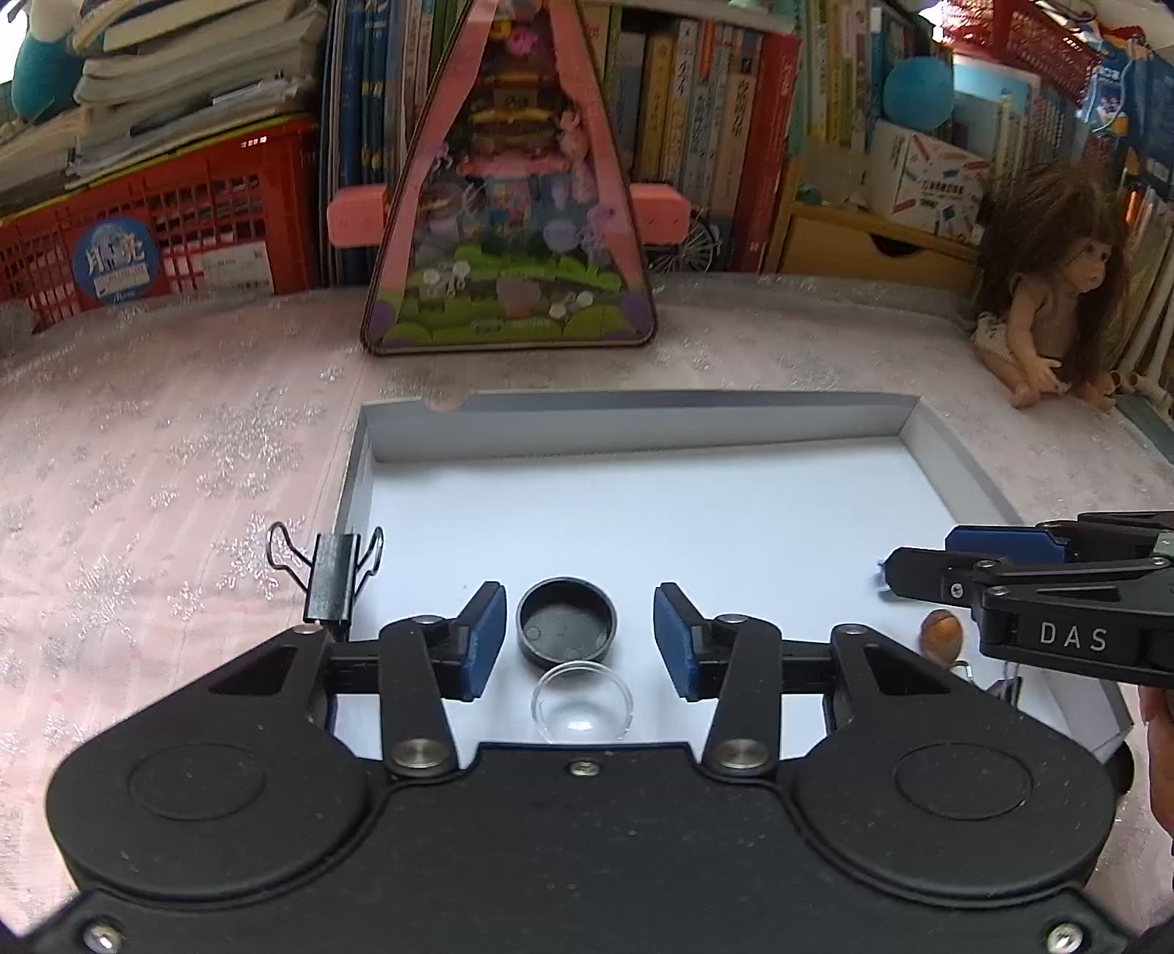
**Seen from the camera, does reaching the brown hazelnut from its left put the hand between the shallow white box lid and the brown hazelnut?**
yes

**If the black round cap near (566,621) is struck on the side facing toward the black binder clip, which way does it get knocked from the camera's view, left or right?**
right

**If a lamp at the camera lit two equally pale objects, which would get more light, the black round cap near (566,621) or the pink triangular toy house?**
the black round cap

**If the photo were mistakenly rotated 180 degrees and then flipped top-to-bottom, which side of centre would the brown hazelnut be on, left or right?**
left

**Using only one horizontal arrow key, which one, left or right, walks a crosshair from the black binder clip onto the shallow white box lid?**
right

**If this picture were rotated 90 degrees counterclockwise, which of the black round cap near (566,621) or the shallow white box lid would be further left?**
the shallow white box lid

